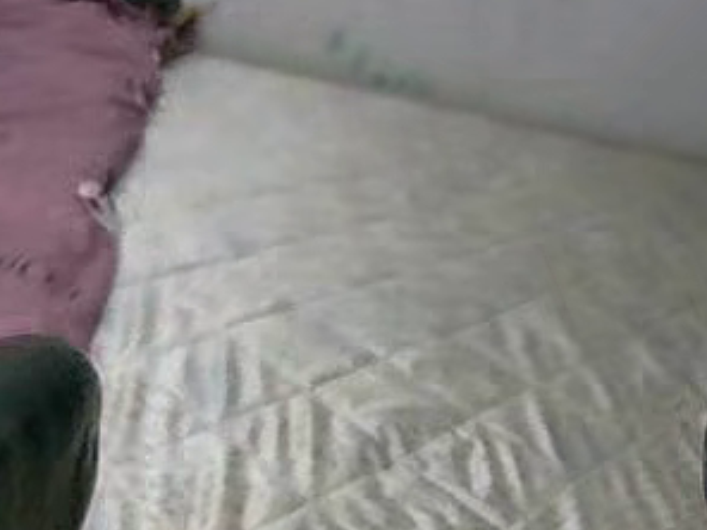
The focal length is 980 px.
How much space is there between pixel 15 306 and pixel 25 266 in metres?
0.059

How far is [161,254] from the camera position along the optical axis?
88.8cm

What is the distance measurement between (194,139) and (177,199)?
0.162m

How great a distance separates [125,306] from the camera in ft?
2.624

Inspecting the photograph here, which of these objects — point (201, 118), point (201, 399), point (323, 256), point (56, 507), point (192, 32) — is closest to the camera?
point (56, 507)

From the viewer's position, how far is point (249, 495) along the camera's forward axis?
636 mm

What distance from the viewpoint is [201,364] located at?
2.471 ft

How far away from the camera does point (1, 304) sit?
72.3 cm

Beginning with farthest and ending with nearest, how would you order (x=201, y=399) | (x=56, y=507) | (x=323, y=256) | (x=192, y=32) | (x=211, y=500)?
(x=192, y=32)
(x=323, y=256)
(x=201, y=399)
(x=211, y=500)
(x=56, y=507)

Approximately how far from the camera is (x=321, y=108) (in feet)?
4.405

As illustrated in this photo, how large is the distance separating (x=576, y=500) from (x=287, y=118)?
0.713m

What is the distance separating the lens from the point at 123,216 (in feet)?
3.073

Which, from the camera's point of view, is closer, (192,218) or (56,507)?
(56,507)

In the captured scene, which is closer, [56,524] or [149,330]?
[56,524]

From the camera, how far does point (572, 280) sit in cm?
105.5

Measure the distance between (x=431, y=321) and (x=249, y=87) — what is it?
56.8 centimetres

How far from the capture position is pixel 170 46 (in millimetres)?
1340

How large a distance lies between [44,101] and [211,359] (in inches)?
16.80

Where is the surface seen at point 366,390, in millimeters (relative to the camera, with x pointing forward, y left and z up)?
(776, -10, -102)

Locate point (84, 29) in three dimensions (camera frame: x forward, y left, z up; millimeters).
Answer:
(1224, 331, 287)

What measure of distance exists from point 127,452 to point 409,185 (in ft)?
2.022

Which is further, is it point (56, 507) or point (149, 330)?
point (149, 330)

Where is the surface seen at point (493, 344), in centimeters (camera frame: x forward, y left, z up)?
(88.8, -12.7, -7.4)
